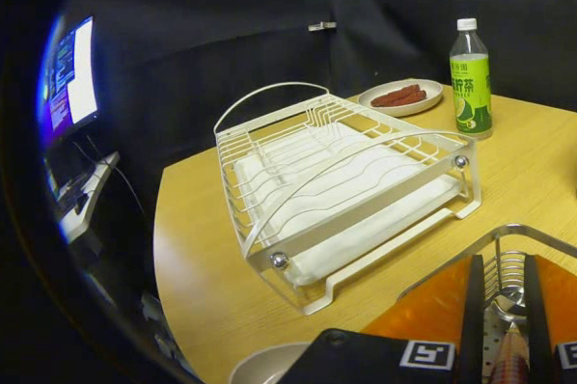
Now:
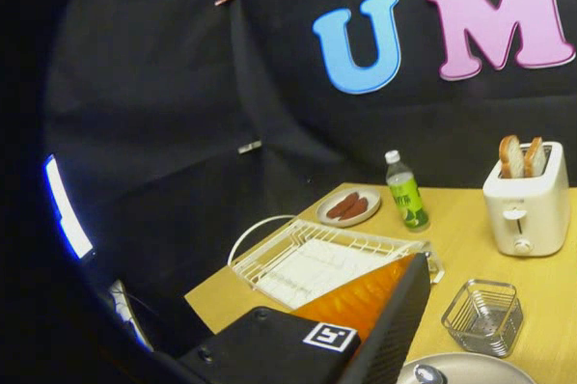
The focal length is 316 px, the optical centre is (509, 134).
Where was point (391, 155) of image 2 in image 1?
[465, 22]
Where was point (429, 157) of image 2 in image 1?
[520, 61]
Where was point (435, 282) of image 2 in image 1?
[459, 216]
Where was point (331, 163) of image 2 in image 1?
[407, 57]
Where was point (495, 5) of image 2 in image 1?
out of view
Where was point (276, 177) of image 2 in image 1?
[342, 63]
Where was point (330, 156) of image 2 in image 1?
[408, 50]
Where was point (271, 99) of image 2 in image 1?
out of view
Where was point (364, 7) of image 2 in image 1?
out of view
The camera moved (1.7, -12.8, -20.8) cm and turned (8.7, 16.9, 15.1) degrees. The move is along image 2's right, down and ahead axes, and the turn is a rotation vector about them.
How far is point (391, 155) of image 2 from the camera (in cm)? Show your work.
In image 1: (465, 22)
Lens distortion: too large to triangulate
Depth by eye ≈ 62.5 cm
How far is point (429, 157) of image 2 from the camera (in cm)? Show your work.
In image 1: (520, 61)
Lens distortion: too large to triangulate
Depth by eye ≈ 91.3 cm
